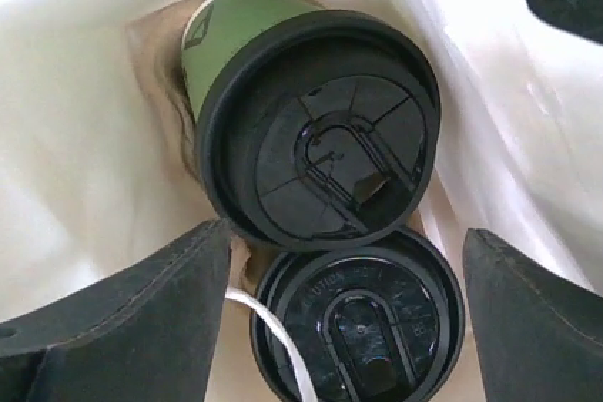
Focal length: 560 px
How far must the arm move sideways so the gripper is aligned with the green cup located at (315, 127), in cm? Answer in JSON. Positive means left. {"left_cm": 0.8}
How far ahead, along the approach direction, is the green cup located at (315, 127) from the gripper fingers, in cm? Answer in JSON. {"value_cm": 3.2}
